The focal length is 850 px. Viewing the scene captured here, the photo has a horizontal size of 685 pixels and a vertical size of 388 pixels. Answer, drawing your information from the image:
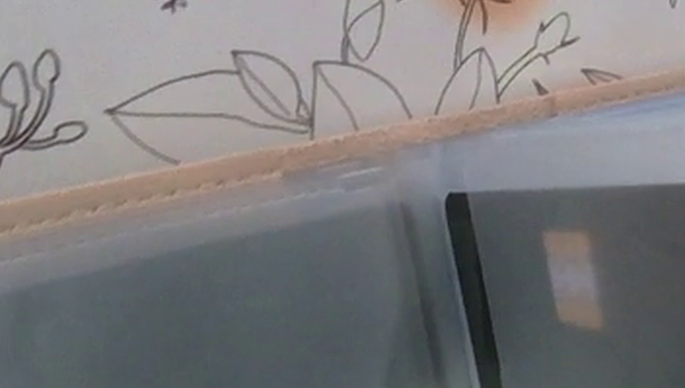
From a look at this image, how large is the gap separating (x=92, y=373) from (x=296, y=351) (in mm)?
24

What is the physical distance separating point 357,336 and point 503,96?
0.042m

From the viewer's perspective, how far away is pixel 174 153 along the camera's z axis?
112mm

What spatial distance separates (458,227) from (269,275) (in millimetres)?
26

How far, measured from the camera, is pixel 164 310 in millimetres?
102

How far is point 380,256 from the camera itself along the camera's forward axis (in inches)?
4.36

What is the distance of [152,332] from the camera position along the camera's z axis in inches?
4.00

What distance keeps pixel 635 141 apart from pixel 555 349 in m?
0.028

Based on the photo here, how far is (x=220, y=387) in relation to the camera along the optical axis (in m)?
0.105

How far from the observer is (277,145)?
11.5 centimetres

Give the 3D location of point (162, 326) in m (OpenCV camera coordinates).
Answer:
(-0.021, 0.016, 0.102)

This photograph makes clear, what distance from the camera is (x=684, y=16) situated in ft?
0.444

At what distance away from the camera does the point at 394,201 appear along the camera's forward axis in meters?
0.111

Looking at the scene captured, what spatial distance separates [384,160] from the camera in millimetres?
112

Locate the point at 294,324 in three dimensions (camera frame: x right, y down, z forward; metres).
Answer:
(-0.006, 0.017, 0.107)

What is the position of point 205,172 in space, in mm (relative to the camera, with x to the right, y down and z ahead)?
(-16, -2, 106)
